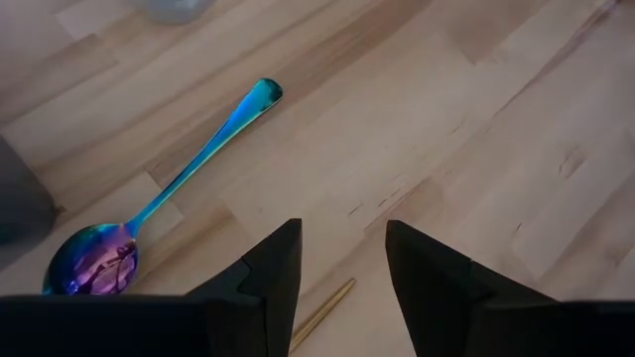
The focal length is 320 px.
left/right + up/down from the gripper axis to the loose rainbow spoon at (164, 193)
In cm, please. left by 11.2 centimeters; down by 2.4 centimeters
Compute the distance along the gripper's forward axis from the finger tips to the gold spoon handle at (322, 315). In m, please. 0.086 meters
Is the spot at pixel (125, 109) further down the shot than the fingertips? no
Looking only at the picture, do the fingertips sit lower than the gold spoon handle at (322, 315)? no
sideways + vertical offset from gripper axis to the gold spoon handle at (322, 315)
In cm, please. left by 0.8 centimeters; down by 11.3 centimeters
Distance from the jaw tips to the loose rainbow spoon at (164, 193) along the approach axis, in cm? 9.7 centimeters
